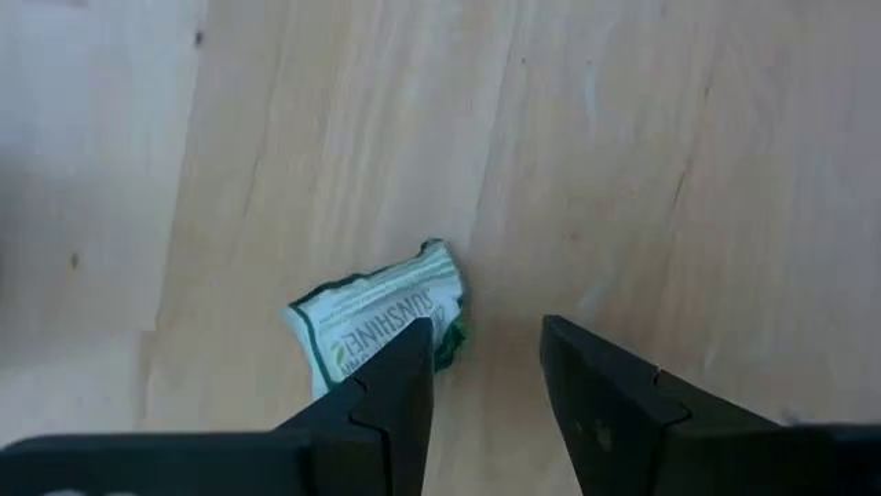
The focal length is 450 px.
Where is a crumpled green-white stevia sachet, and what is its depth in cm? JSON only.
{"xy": [379, 320], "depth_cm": 11.4}
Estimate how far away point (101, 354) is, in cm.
14.1
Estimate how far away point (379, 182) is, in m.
0.119
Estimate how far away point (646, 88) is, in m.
0.103
